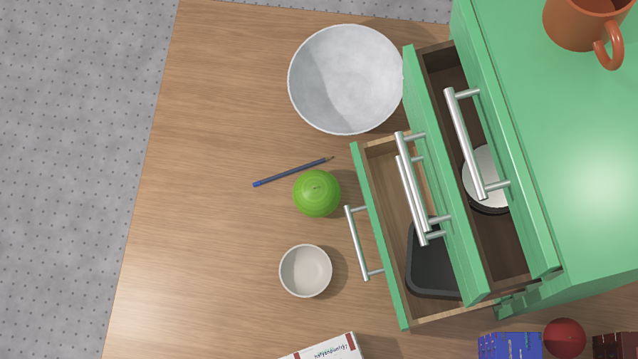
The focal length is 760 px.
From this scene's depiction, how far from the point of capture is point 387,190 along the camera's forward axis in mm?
1249

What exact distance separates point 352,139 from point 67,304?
121.5cm

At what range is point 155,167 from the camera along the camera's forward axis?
1.316 metres

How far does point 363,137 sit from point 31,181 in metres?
1.322

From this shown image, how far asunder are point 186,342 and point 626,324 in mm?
696

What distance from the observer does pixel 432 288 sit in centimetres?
120.1

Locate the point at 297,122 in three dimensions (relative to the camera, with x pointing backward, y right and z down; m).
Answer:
(-1.311, -0.037, -0.099)

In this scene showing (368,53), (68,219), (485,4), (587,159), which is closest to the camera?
(587,159)

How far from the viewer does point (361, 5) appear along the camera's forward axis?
2.270 meters

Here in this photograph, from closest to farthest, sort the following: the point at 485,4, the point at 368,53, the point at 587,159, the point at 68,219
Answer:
the point at 587,159
the point at 485,4
the point at 368,53
the point at 68,219

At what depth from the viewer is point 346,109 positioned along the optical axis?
130.3cm

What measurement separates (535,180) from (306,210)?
0.551 m

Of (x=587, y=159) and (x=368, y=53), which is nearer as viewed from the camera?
(x=587, y=159)

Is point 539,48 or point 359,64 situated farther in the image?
point 359,64

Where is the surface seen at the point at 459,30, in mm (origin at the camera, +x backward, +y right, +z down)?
(-809, 149, -158)

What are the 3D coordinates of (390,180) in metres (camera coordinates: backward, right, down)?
(-1.253, 0.118, 0.002)

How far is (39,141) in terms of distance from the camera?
2.267 meters

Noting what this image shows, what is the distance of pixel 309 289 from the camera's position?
4.041ft

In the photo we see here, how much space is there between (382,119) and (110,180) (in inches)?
47.37

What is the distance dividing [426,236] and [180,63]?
0.614 metres

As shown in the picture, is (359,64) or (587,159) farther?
(359,64)

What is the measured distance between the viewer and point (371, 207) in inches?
45.58

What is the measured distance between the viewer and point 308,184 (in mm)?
1208
